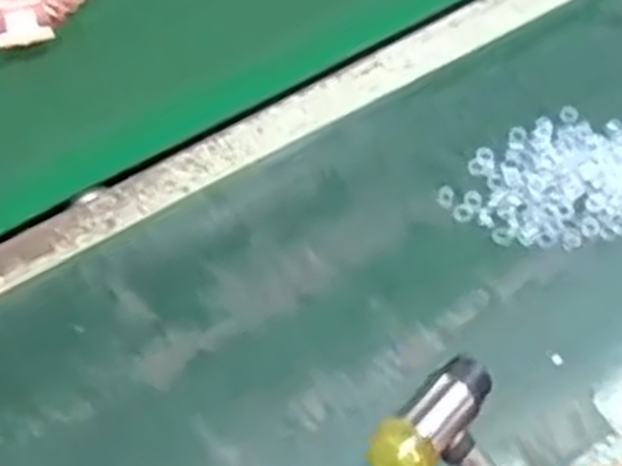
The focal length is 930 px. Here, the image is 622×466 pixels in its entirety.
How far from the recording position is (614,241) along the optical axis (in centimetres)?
48.2

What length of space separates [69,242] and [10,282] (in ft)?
0.11

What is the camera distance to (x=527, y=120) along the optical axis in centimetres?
51.6

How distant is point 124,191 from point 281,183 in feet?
0.27

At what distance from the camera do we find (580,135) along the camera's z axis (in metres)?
0.51

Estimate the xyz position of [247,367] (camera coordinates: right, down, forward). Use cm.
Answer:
(-3.0, 6.5, 45.1)

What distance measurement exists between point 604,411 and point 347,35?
0.50 metres

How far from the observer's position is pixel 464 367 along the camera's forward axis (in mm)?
377

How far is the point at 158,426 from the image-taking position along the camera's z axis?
0.44m

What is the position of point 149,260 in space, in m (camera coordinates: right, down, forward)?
(-0.081, 0.014, 0.477)

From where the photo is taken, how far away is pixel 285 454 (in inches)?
17.00

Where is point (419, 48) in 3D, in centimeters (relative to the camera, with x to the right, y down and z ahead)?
(6.4, -10.7, 54.5)

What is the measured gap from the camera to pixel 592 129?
513 mm

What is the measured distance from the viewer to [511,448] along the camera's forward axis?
17.02 inches

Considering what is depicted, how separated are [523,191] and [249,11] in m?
0.41

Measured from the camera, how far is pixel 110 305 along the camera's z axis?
0.47m
